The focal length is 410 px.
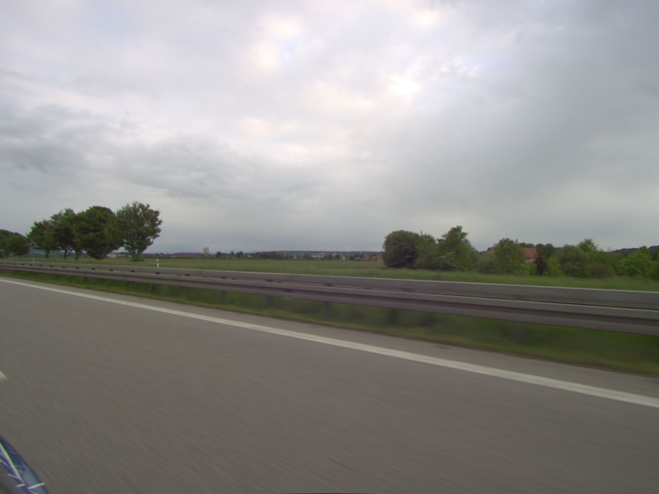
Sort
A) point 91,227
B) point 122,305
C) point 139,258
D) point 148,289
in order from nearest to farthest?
point 122,305 < point 148,289 < point 139,258 < point 91,227

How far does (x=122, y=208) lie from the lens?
212 ft

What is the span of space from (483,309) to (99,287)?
49.8ft

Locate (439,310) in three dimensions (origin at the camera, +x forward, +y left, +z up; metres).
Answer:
(6.90, -1.85, -1.04)

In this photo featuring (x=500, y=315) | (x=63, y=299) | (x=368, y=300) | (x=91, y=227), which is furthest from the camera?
(x=91, y=227)

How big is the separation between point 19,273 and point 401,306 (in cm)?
2782

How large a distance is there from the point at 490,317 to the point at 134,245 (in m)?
70.3

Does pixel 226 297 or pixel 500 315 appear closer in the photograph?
pixel 500 315

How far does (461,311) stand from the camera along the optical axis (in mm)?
6637

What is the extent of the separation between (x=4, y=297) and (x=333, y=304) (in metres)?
11.9

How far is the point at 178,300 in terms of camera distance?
468 inches

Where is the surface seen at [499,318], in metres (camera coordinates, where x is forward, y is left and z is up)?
(6.26, -2.59, -1.05)

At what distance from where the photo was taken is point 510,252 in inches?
3147

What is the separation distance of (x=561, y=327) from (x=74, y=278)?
20.7 meters

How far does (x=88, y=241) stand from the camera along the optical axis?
7555 cm

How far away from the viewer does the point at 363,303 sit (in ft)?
26.2

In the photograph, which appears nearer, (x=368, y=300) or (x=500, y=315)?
(x=500, y=315)

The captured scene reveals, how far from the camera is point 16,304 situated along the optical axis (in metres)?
11.7

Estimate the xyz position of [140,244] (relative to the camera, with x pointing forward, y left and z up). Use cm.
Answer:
(6560, 3015, 36)

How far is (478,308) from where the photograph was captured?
7.48 meters

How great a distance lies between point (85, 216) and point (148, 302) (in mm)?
72939

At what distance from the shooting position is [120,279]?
1542 centimetres

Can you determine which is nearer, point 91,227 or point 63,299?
point 63,299
